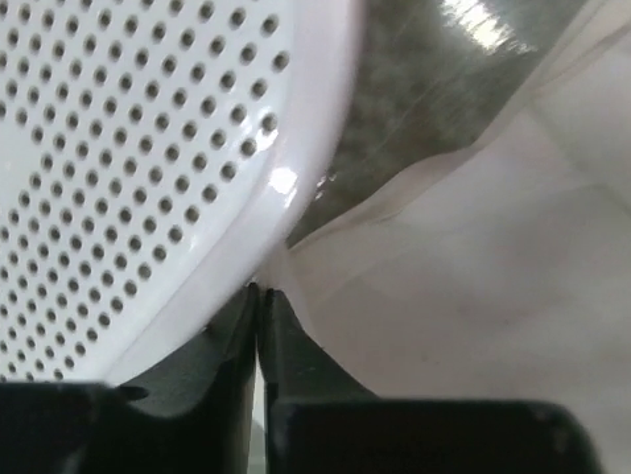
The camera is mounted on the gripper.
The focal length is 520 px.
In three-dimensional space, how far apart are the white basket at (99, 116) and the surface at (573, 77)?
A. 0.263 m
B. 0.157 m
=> B
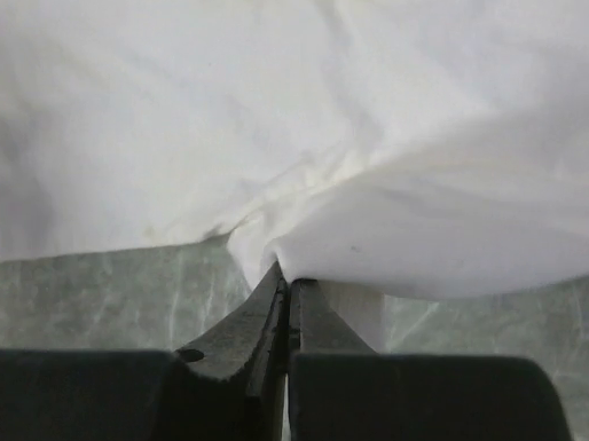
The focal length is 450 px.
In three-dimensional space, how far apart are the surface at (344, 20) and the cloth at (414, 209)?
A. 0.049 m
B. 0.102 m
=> B
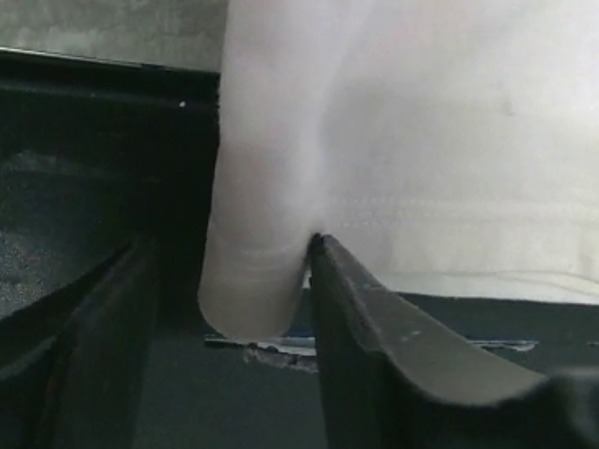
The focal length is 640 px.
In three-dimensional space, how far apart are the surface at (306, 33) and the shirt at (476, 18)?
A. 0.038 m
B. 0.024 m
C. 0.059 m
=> A
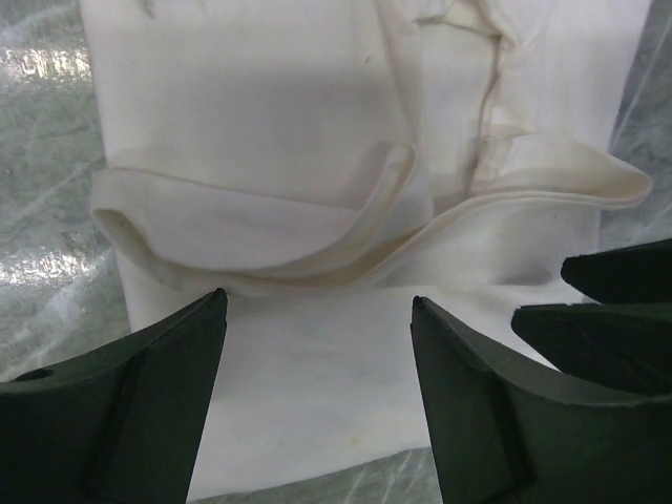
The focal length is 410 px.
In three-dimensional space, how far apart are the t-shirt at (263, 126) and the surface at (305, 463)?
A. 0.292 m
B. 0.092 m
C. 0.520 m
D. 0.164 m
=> D
